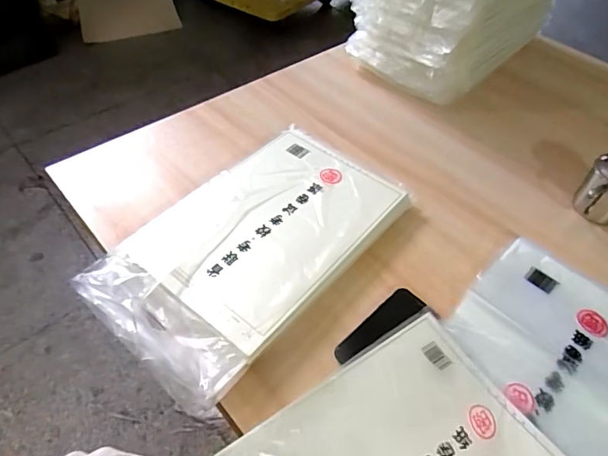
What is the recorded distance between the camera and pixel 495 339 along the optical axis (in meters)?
0.600

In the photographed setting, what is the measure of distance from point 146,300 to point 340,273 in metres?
0.273

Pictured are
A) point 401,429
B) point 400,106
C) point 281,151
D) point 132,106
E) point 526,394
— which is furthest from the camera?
point 132,106

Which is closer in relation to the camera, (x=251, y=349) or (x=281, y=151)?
(x=251, y=349)

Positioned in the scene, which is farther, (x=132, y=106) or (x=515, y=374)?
(x=132, y=106)

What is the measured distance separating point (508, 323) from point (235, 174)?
48.7 cm

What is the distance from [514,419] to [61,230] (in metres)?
1.803

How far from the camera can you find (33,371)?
4.670 feet

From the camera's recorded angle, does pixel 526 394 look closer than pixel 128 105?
Yes

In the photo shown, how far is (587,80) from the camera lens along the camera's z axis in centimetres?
94.4

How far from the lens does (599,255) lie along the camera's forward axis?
2.302ft

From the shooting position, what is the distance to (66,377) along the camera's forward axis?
4.633 feet

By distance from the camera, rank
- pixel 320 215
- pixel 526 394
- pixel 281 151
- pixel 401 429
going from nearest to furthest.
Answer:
1. pixel 401 429
2. pixel 526 394
3. pixel 320 215
4. pixel 281 151

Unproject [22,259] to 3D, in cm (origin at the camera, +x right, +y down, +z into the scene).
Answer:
(-104.8, 11.5, 172.4)

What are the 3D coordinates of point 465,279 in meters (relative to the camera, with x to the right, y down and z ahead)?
(0.245, 0.078, 0.673)

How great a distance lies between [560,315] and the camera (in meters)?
0.625

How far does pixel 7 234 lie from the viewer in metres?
1.817

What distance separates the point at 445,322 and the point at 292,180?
1.103 feet

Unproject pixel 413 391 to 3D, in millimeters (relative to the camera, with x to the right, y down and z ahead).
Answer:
(126, 188, 516)

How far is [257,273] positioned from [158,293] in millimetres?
137

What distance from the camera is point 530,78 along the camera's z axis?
0.978m

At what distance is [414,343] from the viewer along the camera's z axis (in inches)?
22.30

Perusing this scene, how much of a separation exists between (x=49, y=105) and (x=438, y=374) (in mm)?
2485
